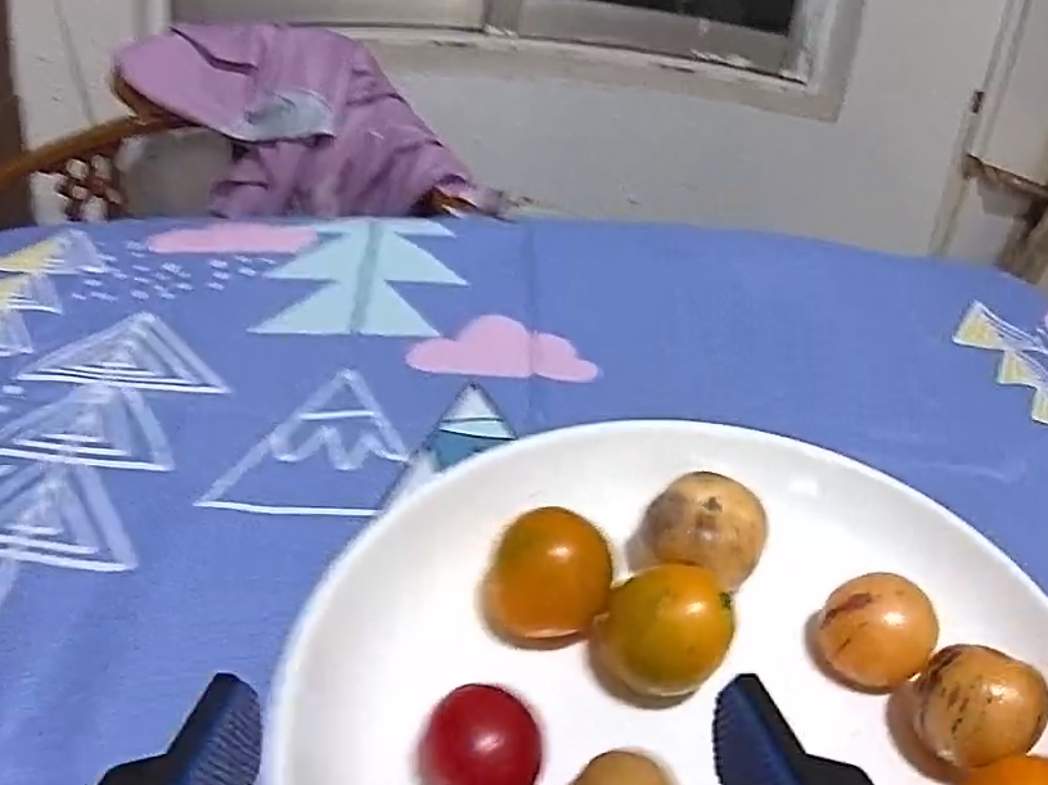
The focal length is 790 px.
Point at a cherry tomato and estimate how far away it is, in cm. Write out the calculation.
Pixel: (478, 753)
Opposite edges: (426, 723), (536, 778)
Span in the image = sqrt((536 - 426)^2 + (778 - 723)^2) = 123 px
Real span: about 3.0 cm
Depth = focal length * real span / span in the image = 790 * 3.0 / 123 = 19.3 cm
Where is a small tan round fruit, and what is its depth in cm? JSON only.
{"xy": [878, 626], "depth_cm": 21.7}
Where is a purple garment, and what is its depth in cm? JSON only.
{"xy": [328, 138], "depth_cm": 86.1}
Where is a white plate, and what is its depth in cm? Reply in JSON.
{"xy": [392, 631], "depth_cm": 21.9}
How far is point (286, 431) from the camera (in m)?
0.312
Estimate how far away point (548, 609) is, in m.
0.221
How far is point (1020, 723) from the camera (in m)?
0.178
